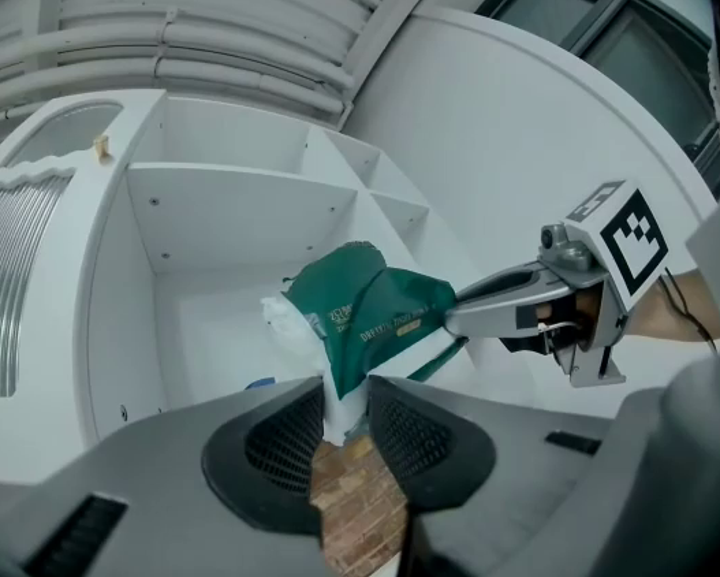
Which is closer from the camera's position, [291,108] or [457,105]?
[457,105]

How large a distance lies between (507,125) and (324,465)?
1261 mm

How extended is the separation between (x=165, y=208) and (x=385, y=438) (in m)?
0.379

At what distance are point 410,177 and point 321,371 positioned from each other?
1.105 m

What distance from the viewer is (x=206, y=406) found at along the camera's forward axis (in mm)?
63

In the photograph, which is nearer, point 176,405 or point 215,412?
point 215,412

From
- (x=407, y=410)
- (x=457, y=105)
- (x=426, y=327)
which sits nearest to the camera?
(x=407, y=410)

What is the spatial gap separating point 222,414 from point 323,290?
0.085 meters

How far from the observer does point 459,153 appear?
2.540 ft

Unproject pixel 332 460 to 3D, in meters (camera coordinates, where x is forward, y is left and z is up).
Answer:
(0.386, 0.056, -0.386)

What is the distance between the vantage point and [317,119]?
1001mm

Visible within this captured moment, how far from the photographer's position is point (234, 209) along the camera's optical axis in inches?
11.50

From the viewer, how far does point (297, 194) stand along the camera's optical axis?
333mm

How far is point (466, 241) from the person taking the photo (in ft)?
2.757

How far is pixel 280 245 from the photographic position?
432mm

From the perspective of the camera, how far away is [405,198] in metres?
0.501

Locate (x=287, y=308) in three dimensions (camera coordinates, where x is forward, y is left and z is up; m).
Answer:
(0.119, 0.044, -0.012)

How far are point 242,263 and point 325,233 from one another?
0.674 feet

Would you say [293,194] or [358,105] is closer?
[293,194]

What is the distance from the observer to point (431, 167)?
88.5 centimetres

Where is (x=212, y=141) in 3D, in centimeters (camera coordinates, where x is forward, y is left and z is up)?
(38.4, 37.9, 38.0)

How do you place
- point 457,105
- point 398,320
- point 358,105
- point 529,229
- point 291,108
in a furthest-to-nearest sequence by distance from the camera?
point 358,105
point 291,108
point 457,105
point 529,229
point 398,320

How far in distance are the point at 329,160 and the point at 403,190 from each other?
29.1 centimetres
